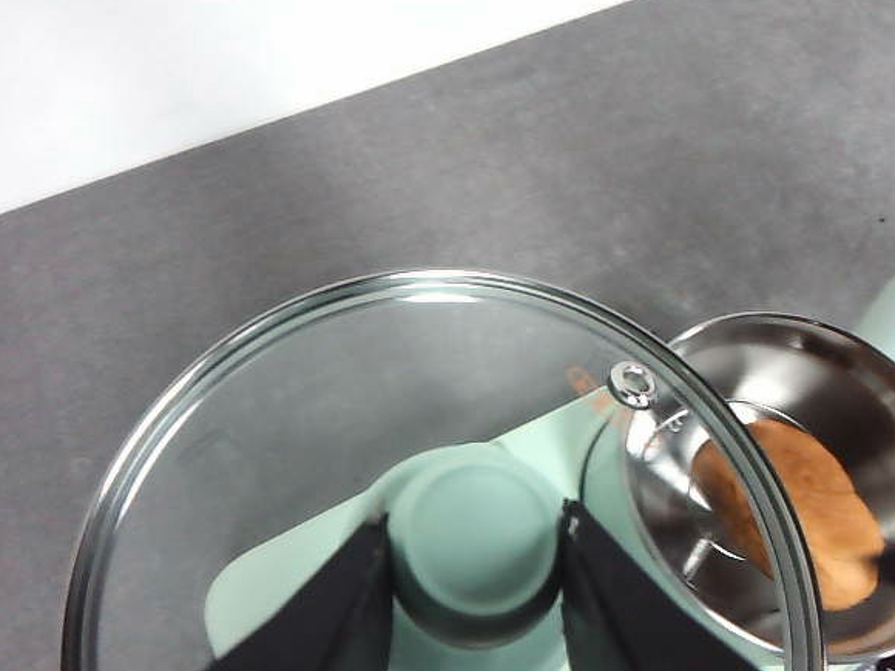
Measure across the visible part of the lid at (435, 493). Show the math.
True span ≈ 15.7 cm
Edges: (95, 500), (780, 487)
Span in pixels = √((780 - 95)² + (500 - 487)²) = 685 px
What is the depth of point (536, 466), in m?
0.379
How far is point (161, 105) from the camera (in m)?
0.474
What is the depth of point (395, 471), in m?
0.127
